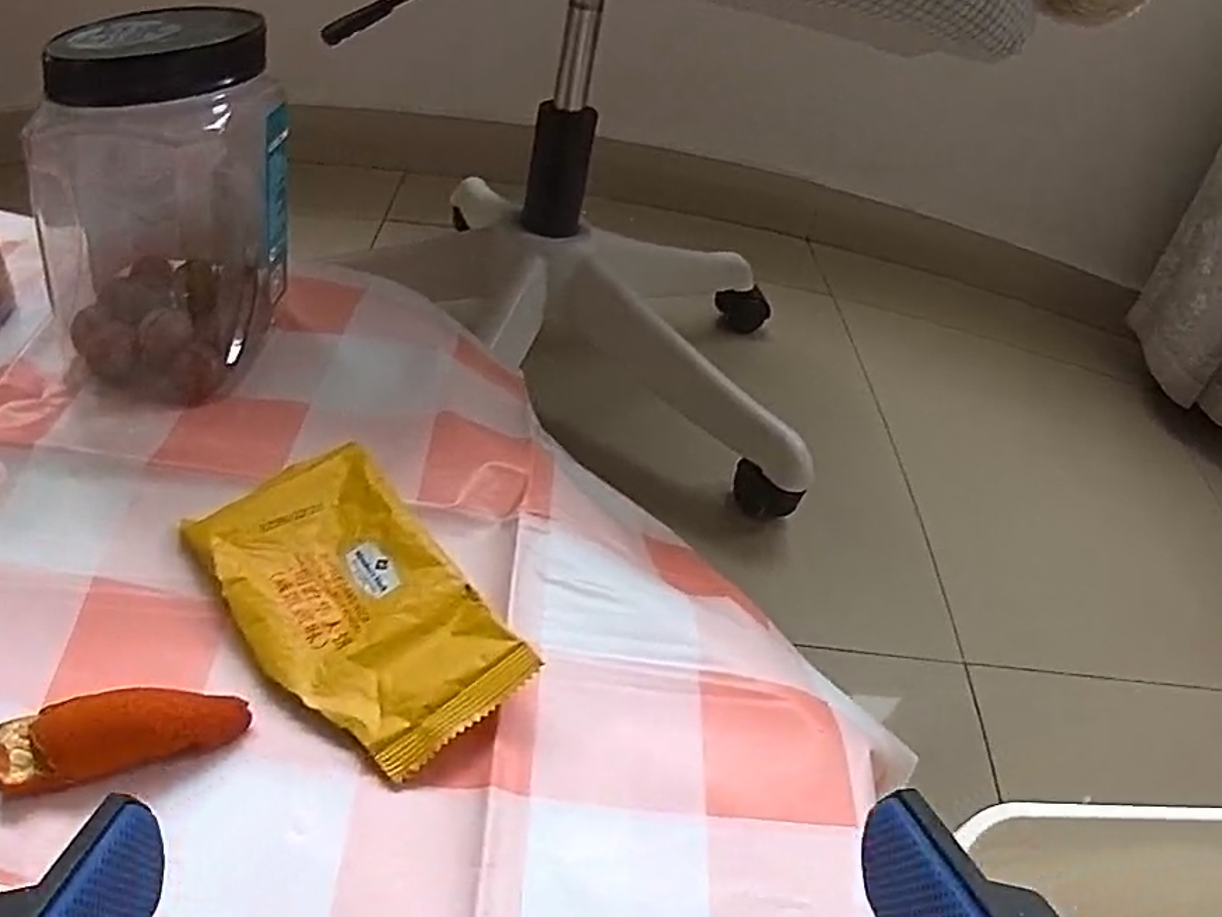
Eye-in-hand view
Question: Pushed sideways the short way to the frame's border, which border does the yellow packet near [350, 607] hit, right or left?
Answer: left

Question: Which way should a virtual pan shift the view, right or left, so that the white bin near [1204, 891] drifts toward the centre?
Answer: right

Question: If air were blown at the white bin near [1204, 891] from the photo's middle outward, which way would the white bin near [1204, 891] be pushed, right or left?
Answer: right

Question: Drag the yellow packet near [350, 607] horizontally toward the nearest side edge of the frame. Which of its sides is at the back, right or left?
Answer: right

